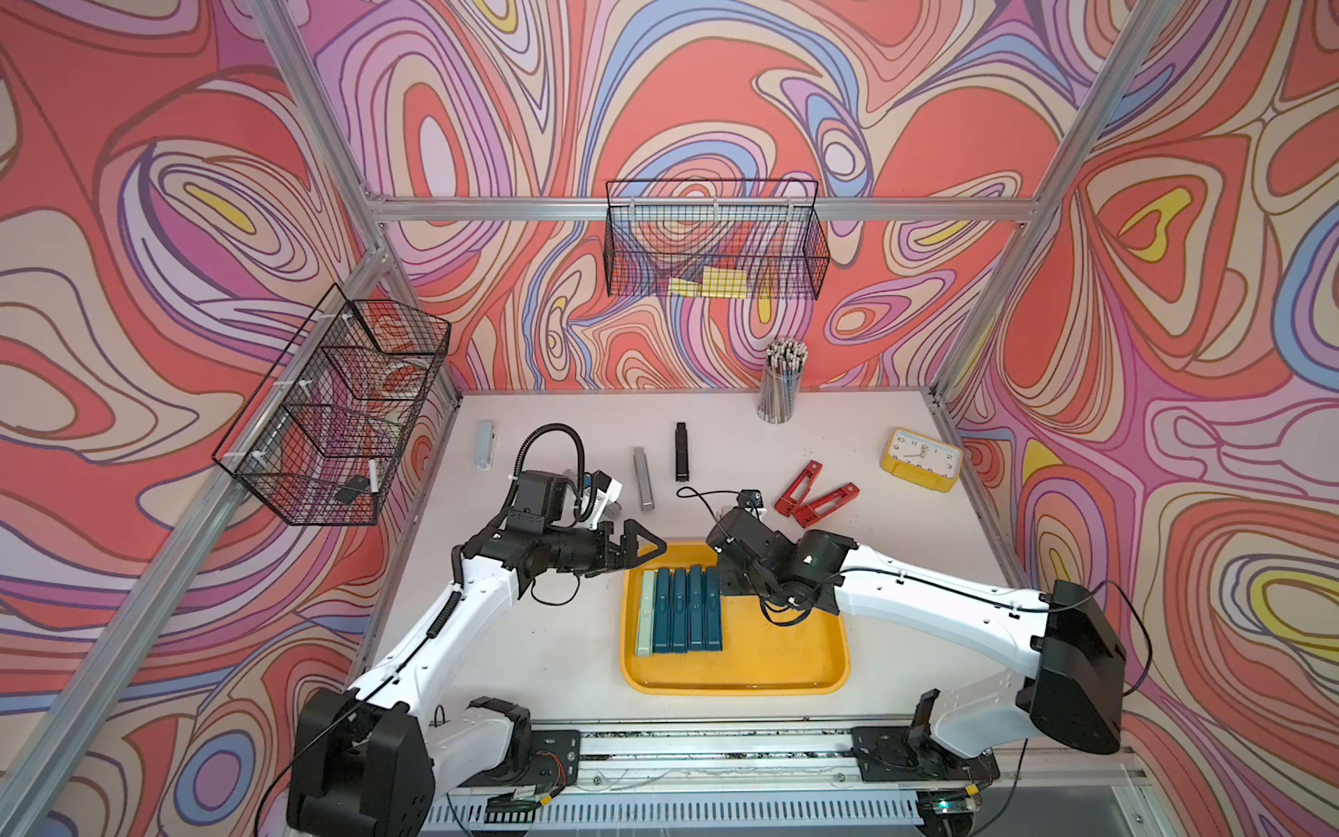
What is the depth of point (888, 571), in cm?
51.7
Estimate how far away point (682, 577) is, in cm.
89.8
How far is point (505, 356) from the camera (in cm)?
119.0
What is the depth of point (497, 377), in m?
1.239
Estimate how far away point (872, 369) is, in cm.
124.1
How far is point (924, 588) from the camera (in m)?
0.495
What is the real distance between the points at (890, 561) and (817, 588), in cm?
8.0
